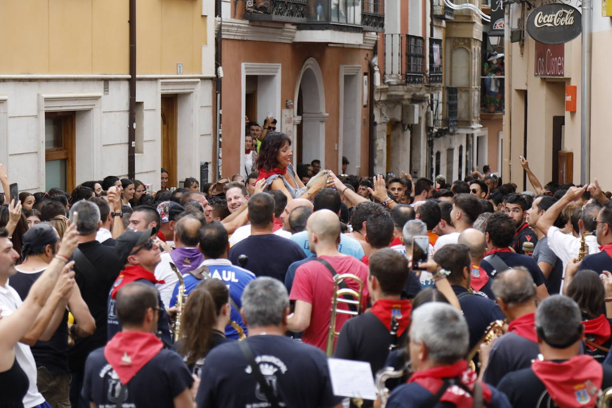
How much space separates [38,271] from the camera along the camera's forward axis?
12.2 m

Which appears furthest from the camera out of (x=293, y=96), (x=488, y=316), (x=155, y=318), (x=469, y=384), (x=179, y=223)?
(x=293, y=96)

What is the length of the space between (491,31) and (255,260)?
139 ft

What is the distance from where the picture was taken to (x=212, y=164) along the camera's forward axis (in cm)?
3734

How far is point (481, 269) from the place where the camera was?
43.5 feet

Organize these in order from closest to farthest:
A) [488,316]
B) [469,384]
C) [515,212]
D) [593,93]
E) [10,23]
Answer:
[469,384] < [488,316] < [515,212] < [10,23] < [593,93]

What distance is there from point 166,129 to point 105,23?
611 centimetres

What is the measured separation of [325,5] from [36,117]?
17.7 m

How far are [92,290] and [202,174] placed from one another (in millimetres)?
23413

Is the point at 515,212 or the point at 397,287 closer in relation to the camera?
the point at 397,287

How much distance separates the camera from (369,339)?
1016 centimetres

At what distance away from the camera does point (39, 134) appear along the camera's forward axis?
26749 millimetres

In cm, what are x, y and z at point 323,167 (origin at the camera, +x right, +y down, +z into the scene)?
(45, -91, 4972)

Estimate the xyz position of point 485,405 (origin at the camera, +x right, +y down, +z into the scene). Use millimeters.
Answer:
(728, 814, 8048)

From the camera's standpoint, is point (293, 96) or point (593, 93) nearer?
point (593, 93)

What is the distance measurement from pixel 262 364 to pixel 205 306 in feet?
3.86

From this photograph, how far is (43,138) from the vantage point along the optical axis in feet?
88.4

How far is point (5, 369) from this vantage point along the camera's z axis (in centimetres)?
1002

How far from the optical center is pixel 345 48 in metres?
51.2

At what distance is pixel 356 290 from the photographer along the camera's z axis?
1198 cm

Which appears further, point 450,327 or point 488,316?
point 488,316

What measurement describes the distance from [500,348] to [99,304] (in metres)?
3.99

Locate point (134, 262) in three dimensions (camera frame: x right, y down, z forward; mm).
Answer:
(-1071, 362, 12407)
